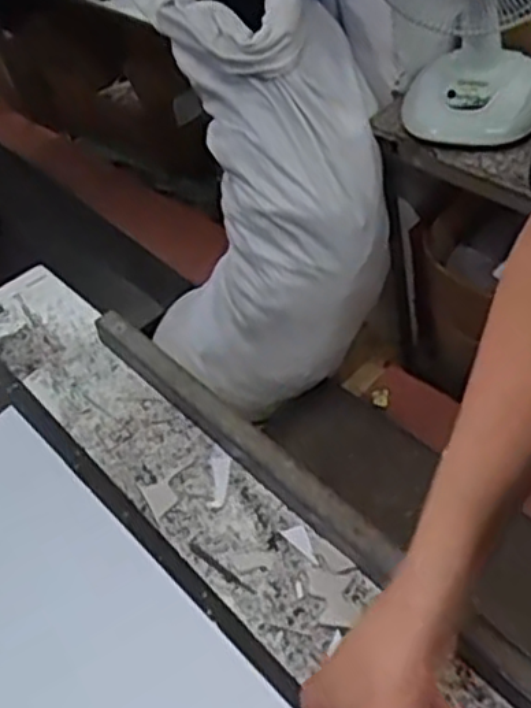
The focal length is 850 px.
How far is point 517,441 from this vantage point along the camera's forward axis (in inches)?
18.61

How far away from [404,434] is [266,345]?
13.32 inches

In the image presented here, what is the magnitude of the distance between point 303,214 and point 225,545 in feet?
3.023

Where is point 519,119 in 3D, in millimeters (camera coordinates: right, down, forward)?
(418, -384, 1361)

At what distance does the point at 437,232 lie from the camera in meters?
1.708

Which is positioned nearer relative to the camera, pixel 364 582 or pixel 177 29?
pixel 364 582

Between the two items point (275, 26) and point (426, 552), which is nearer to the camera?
point (426, 552)

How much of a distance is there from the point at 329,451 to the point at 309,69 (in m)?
0.732

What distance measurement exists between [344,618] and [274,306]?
3.348ft

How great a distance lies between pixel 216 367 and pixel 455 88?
0.773m

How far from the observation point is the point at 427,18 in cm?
150.4

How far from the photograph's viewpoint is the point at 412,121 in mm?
1463

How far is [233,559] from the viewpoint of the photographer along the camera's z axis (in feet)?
2.172

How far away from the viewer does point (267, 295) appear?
5.255 ft

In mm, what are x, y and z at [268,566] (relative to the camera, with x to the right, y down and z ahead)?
(3, 156, 654)

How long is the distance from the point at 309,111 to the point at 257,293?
361 millimetres

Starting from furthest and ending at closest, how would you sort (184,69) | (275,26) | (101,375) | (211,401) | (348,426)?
(348,426) → (184,69) → (275,26) → (101,375) → (211,401)

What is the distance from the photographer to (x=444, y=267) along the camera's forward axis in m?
1.724

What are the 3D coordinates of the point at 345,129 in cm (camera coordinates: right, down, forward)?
(14.3, -40.0, 149.1)

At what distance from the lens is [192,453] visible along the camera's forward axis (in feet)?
2.420

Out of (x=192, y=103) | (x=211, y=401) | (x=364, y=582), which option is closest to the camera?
(x=364, y=582)

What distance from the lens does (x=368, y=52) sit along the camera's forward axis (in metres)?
1.489

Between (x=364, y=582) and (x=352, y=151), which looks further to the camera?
(x=352, y=151)
